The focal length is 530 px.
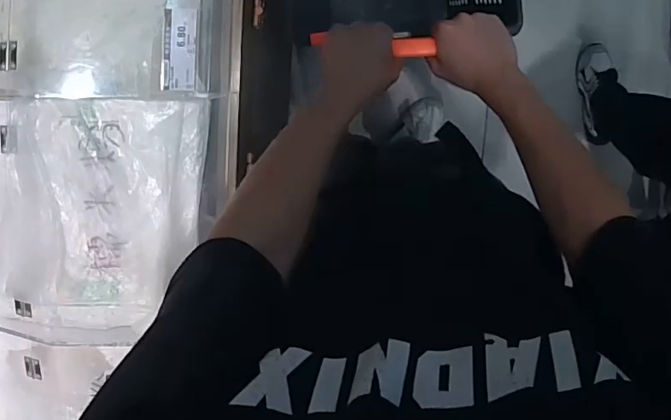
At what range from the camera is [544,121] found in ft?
1.611

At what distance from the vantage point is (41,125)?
55.1 cm

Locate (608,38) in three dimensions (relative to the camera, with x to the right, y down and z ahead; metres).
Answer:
(0.839, -0.492, 1.369)

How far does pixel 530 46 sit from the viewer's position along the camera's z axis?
1.415 metres

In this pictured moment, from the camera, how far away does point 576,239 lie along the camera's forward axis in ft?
1.408

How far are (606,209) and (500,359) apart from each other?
7.89 inches

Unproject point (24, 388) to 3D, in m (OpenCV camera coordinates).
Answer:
(-0.485, 0.297, 0.698)

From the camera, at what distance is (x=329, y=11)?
1298 mm

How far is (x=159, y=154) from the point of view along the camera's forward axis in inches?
23.99

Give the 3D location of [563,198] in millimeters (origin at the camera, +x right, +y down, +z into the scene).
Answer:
(208, -8, 446)

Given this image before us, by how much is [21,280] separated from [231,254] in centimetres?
39.8

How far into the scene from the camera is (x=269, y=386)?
0.280 metres

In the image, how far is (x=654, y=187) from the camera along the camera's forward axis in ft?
4.793

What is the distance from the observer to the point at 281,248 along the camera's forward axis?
1.361 ft
